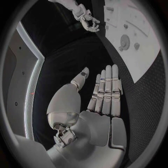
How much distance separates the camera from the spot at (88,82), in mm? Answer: Maybe 644 millimeters.
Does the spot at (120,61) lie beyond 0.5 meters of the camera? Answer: no
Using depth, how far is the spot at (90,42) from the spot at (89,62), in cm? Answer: ~55.5 centimeters
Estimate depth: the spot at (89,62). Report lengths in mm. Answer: Roughly 777 millimeters from the viewpoint.
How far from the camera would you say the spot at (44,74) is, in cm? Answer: 94.7 centimeters from the camera.
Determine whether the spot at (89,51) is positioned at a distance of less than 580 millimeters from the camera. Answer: no
